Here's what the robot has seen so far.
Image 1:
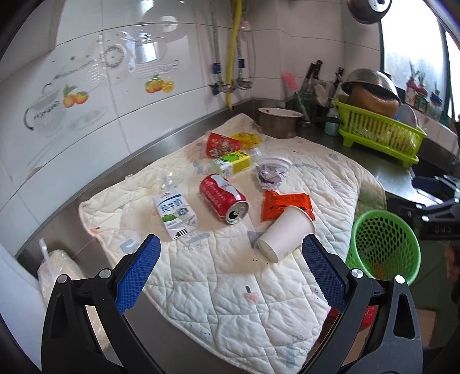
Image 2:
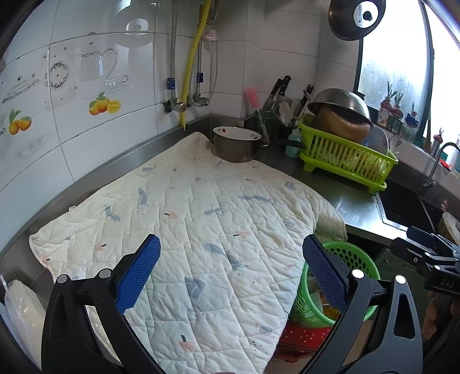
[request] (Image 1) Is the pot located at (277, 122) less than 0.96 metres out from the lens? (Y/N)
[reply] Y
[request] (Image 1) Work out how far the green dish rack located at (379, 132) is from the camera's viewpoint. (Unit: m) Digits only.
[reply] 0.481
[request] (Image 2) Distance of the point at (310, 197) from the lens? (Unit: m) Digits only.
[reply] 0.500
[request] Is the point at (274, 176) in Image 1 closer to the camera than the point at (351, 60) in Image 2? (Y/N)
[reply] Y
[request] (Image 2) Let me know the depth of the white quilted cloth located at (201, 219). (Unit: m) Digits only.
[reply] 0.419
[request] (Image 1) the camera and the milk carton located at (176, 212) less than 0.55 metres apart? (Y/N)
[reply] Y
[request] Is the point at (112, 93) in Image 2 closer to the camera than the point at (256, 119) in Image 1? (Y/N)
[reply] Y
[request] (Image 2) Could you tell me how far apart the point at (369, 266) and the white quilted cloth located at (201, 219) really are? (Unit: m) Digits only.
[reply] 0.520
